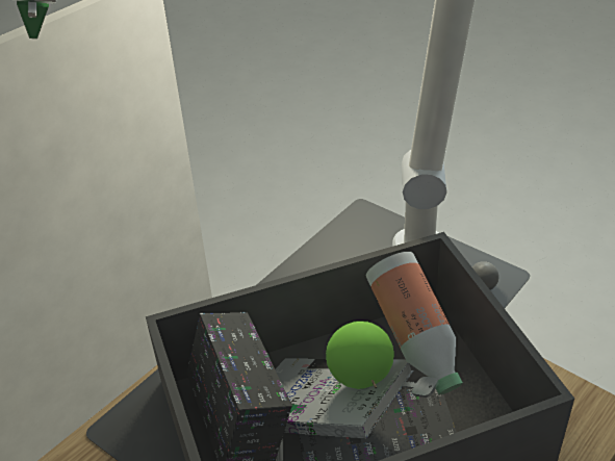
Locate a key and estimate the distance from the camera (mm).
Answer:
(423, 386), 907 mm

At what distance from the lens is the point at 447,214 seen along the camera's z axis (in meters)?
2.479

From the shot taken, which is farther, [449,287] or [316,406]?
[449,287]

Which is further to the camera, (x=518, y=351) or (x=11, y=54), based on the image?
(x=11, y=54)

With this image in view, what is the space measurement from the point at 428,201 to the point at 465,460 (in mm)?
377

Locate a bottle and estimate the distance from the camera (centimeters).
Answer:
[415, 318], 91.7 centimeters

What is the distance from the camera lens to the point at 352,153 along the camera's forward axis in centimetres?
274.7

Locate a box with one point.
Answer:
(237, 392)

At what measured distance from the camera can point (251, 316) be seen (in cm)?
103.3

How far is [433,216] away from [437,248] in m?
0.076

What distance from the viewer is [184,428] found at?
0.856m

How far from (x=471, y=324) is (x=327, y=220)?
4.768 feet

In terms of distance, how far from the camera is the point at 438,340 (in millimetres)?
906

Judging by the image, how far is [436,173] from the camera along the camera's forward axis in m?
1.085

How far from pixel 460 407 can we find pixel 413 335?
152mm

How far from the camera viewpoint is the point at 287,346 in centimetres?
109.1

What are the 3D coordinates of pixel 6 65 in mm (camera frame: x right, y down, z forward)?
(-387, -213, 1071)

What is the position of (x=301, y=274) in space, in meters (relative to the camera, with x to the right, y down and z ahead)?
(-0.008, 0.055, 1.028)

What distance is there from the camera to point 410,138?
9.185ft

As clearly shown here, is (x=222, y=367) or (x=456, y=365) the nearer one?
(x=222, y=367)
